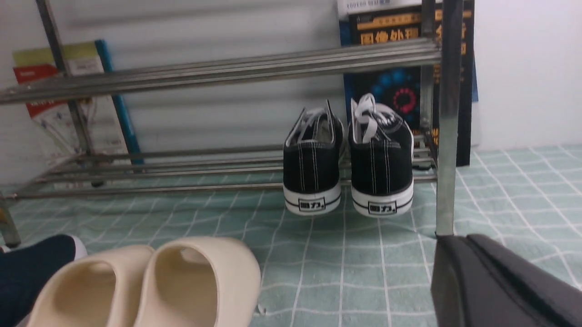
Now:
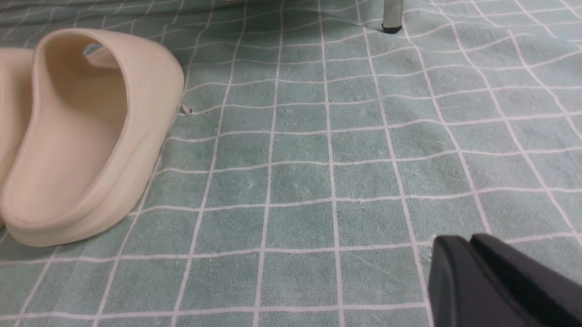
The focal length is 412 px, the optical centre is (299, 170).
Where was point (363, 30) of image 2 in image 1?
[418, 236]
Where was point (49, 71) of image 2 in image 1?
[156, 274]
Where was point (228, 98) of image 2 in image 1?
[298, 301]
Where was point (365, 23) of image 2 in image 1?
[419, 229]
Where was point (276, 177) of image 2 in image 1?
out of view
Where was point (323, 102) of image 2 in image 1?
[384, 311]
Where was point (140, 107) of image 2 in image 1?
[227, 314]
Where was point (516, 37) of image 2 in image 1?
[564, 253]
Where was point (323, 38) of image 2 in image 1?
[381, 241]
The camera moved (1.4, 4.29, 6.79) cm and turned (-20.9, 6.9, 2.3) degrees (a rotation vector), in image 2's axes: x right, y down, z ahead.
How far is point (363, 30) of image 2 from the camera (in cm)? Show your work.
In image 1: (418, 236)
Lens distortion: small
Without the rotation = (418, 236) rotated by (20.9, -6.9, -2.3) degrees = (366, 80)
Disparity in y = 80 - 30 = 50 px
Pixels from centre = 80 - 170 = -90 px
Depth = (focal length * move down - pixels from centre * move ahead) / disparity = (412 * 4.29 - (-90) * 6.79) / 50 = (1767.48 - (-611.1)) / 50 = 2378.58 / 50 = 47.6 cm
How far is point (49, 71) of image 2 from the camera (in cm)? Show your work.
In image 1: (156, 274)
Lens distortion: small
Without the rotation = (156, 274) rotated by (20.9, -6.9, -2.3) degrees = (104, 129)
Disparity in y = 129 - 71 = 58 px
Pixels from centre = 129 - 170 = -41 px
Depth = (focal length * move down - pixels from centre * move ahead) / disparity = (412 * 4.29 - (-41) * 6.79) / 58 = (1767.48 - (-278.39)) / 58 = 2045.87 / 58 = 35.3 cm
